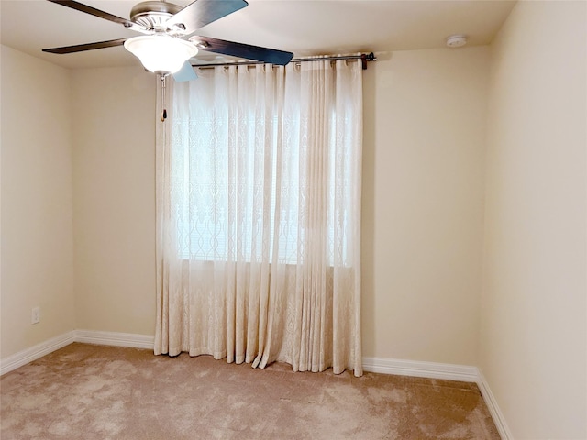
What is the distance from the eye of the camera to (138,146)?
3.53 m

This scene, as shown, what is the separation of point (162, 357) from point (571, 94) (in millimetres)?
3236

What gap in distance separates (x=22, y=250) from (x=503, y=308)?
3459 millimetres

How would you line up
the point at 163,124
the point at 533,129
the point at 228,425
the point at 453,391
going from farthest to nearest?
the point at 163,124, the point at 453,391, the point at 228,425, the point at 533,129

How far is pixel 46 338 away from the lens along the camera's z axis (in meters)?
3.47

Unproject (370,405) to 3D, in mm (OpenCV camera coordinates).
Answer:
(493, 1197, 2666)

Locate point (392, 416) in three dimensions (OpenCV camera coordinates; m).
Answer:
(0.61, 1.21, 2.54)

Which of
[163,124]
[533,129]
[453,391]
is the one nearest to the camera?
[533,129]

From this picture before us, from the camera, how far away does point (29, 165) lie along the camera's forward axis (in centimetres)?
327

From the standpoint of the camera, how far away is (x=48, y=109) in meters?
3.43

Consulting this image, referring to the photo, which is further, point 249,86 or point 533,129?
point 249,86

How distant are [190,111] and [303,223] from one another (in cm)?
129

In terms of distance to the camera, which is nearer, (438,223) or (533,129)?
(533,129)

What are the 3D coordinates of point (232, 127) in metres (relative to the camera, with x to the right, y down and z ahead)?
(-0.48, -0.72, 3.23)

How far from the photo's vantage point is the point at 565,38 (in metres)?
1.61

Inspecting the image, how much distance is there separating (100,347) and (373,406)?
2405 millimetres

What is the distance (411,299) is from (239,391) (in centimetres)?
141

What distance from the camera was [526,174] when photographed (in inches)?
79.7

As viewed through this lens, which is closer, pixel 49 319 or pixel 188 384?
pixel 188 384

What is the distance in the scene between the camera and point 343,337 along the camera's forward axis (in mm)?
3141

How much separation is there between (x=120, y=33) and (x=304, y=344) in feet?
8.38

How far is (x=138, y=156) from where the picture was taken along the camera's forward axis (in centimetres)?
354

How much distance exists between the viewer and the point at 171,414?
99.7 inches
